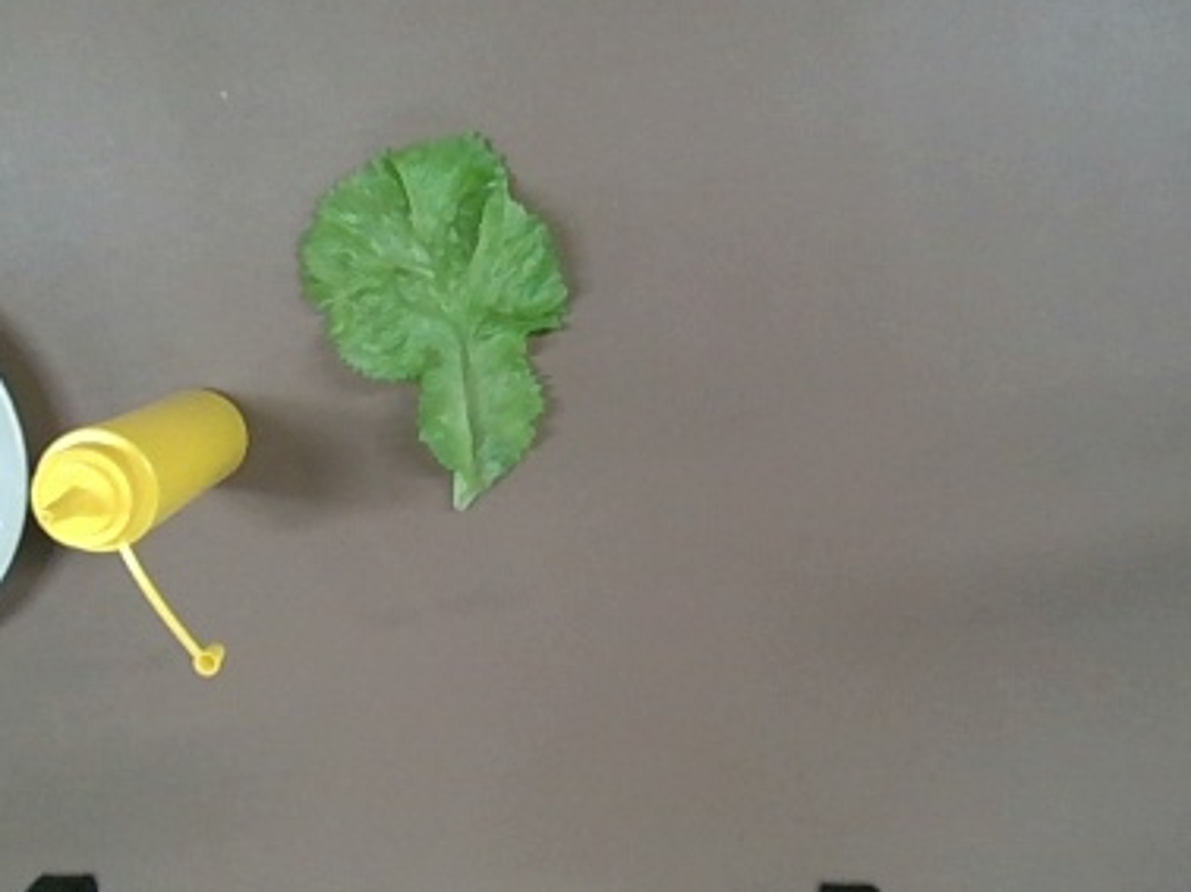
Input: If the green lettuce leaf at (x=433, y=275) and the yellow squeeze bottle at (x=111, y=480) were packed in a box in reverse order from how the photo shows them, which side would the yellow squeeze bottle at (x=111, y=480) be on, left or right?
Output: Right.
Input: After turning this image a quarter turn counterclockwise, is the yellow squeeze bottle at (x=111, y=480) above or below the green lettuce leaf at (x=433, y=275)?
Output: Below.
